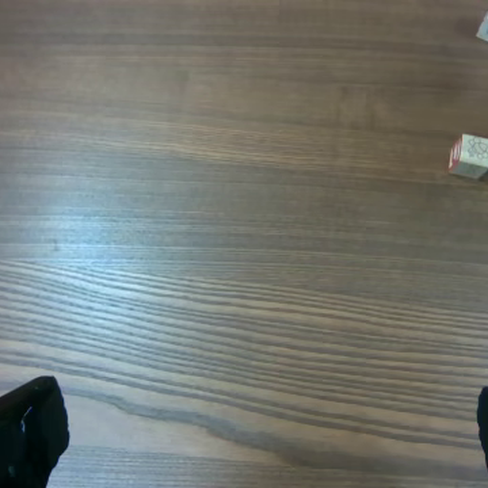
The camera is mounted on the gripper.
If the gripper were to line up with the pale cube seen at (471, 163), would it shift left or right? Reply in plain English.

Right.

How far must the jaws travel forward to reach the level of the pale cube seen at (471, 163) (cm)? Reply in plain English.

Around 33.2 centimeters to go.

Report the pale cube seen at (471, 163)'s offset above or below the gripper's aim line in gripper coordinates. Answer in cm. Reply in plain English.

Shift 4.0 centimeters down.

